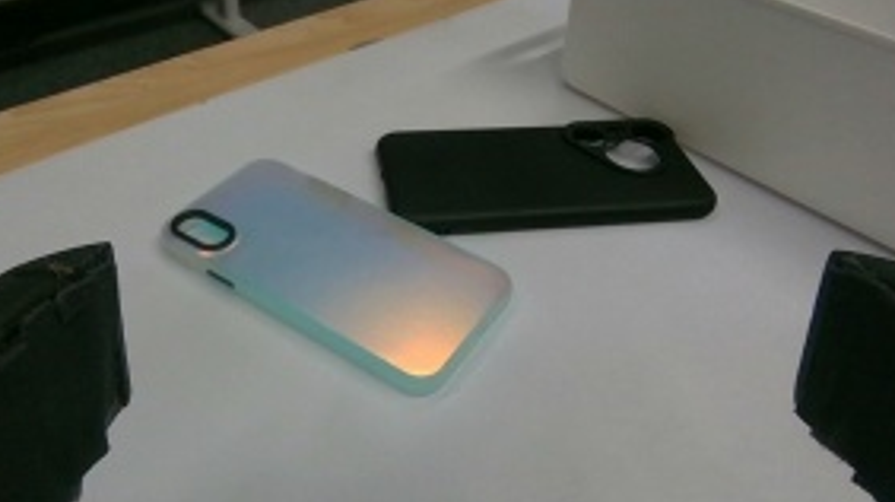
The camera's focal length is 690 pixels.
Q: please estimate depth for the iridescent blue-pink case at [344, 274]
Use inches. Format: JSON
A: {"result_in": 11.4}
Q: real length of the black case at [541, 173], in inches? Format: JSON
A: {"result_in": 6.4}
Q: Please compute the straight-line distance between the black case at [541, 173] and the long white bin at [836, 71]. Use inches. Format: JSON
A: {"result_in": 5.4}
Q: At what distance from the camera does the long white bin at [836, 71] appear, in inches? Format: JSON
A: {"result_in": 12.0}
